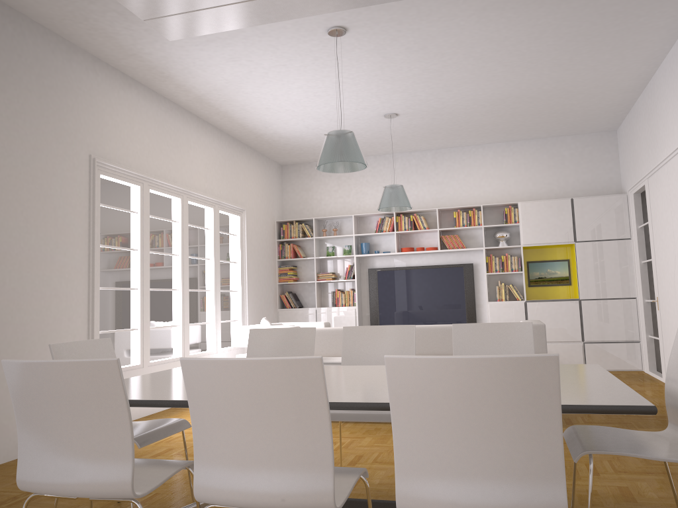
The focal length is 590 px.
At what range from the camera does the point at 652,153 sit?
687 cm

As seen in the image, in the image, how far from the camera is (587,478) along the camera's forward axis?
11.3 feet

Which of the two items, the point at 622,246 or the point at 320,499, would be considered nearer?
the point at 320,499

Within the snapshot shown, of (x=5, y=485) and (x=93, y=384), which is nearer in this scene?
(x=93, y=384)

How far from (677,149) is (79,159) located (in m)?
5.73

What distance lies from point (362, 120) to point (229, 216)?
2.28m

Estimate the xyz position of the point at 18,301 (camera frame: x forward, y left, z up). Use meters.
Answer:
(4.53, 2.47, -0.47)

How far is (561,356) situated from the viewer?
27.4 feet

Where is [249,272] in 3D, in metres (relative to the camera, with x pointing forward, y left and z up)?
(8.65, 1.32, -0.45)

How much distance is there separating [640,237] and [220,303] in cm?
569

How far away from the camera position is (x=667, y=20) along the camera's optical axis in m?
5.27

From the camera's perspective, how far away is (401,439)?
172 centimetres

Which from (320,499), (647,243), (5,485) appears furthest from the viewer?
(647,243)

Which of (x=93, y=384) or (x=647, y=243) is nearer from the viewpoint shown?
(x=93, y=384)

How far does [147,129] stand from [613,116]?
20.1 ft

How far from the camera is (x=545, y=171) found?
9021 millimetres

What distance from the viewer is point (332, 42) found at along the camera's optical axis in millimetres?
5464

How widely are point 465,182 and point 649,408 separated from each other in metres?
7.70

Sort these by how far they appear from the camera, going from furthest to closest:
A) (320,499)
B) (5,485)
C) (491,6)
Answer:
(491,6) → (5,485) → (320,499)

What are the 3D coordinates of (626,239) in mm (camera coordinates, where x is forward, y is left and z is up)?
(8285, -4060, 37)

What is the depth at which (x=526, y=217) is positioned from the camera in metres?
8.67

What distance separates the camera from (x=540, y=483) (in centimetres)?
160

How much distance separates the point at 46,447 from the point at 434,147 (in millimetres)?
8108
